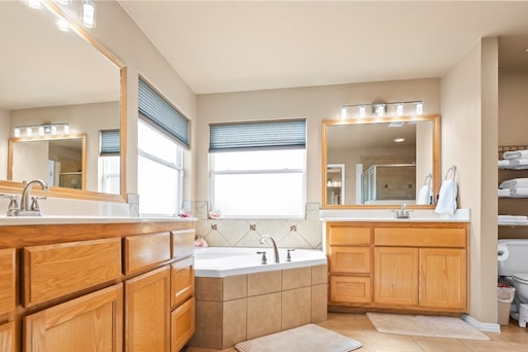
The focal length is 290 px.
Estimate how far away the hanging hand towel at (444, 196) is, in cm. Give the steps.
Opposite edges: (446, 179), (445, 214)
True span: about 32.0 cm
Span in pixels = sqrt((446 - 445)^2 + (214 - 179)^2) = 35 px
Depth = focal length * true span / span in pixels = 290 * 32.0 / 35 = 265.1 cm
